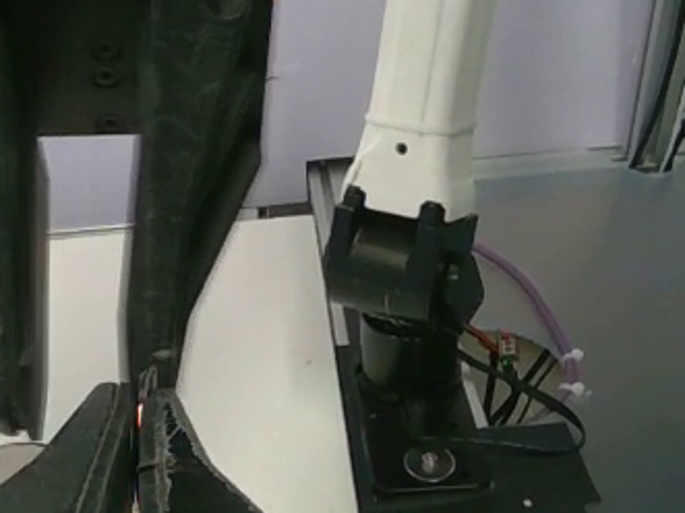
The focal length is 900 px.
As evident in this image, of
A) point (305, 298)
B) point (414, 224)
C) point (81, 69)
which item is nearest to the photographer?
point (81, 69)

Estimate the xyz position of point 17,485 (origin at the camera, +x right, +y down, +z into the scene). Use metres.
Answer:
(-0.035, 0.025, 0.092)

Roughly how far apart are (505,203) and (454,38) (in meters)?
0.34

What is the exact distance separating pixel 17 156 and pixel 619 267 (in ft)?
2.11

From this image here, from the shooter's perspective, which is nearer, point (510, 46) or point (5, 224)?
point (5, 224)

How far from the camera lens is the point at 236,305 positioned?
2.334 feet

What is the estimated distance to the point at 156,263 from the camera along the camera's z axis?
151 millimetres

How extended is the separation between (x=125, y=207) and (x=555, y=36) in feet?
1.36

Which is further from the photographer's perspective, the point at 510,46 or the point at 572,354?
the point at 510,46

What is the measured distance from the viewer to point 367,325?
1.874 feet

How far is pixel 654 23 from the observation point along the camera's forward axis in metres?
0.79

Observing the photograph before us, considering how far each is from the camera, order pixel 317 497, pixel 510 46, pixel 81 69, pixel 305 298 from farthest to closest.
pixel 510 46, pixel 305 298, pixel 317 497, pixel 81 69

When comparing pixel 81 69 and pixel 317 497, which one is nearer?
pixel 81 69

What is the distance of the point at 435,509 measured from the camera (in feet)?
1.77

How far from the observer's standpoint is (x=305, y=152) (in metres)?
0.86

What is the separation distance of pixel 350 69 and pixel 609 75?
225 millimetres

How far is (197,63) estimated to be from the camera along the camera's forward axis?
0.15 meters

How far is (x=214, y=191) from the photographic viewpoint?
0.17 metres

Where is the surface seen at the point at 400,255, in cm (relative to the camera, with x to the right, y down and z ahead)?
(3.0, 0.0, 51.9)

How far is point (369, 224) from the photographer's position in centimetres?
52.4

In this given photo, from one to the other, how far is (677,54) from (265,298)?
0.39m

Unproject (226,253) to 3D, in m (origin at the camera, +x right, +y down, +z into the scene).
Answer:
(-0.101, -0.002, 0.769)

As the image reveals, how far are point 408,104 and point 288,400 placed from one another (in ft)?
0.75
